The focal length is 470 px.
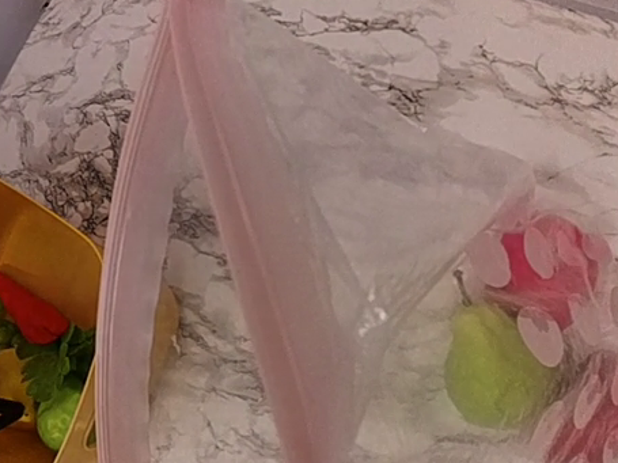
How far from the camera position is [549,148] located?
0.34m

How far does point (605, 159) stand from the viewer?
0.32 m

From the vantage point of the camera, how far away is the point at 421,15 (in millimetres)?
405

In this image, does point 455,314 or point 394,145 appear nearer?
point 455,314

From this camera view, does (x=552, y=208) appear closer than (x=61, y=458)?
No

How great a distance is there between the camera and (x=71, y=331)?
0.36 meters

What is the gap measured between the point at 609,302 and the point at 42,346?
1.497ft

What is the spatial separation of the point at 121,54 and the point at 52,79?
0.398ft

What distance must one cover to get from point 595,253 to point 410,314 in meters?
0.14

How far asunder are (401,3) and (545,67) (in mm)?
151

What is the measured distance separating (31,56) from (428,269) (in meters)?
0.62

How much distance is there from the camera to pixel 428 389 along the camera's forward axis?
1.034 feet

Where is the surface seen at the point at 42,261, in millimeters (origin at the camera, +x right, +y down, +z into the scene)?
(-287, 31, 450)

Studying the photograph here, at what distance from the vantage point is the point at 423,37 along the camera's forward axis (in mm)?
398

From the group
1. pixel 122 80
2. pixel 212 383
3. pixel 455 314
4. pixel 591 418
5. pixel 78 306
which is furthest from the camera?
pixel 122 80

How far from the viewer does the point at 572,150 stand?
1.091 ft

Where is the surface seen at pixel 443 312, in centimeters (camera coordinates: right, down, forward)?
(9.7, 5.8, 32.4)

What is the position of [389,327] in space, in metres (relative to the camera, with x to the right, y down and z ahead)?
(0.058, 0.069, 0.330)

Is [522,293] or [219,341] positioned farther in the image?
[219,341]

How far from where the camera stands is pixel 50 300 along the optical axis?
0.43 metres

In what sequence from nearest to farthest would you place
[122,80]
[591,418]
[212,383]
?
1. [591,418]
2. [212,383]
3. [122,80]

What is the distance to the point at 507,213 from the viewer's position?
1.049 feet

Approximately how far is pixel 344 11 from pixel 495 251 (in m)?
0.28
